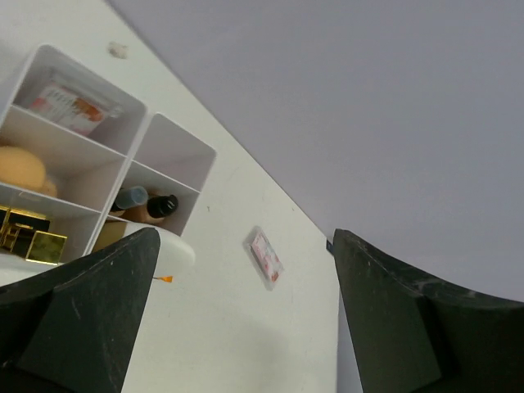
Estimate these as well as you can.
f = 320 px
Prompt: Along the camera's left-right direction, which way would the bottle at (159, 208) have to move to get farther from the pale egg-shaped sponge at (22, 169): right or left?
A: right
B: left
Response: A

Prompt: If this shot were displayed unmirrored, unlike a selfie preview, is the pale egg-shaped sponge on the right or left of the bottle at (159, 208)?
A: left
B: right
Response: A

